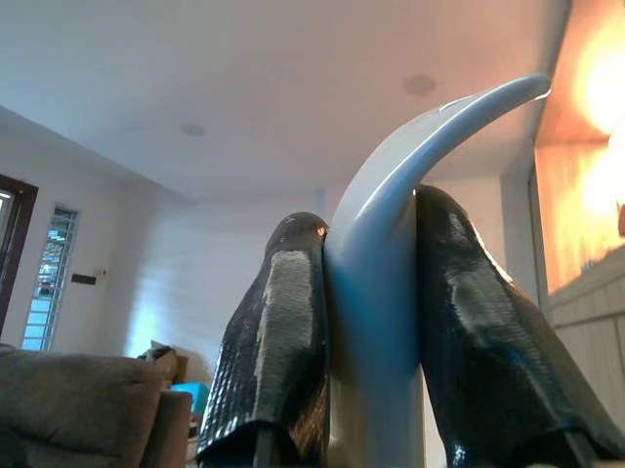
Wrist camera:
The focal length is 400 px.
Less than 6 inches between the lens and the surface at column 419, row 353? Yes or no?
Yes.
What's the length of the vector from the surface at column 389, row 392 to the surface at column 379, row 212?
1.5 inches.
From where this photo was taken, how far away is the surface at column 379, row 212?
2.8 inches.
Estimate depth: the surface at column 244, row 306.
2.6 inches.
How much distance separates the camera from the surface at column 408, row 418?
3.2 inches.
Say how far the surface at column 408, row 418 is from the surface at column 235, row 320.
1.7 inches.
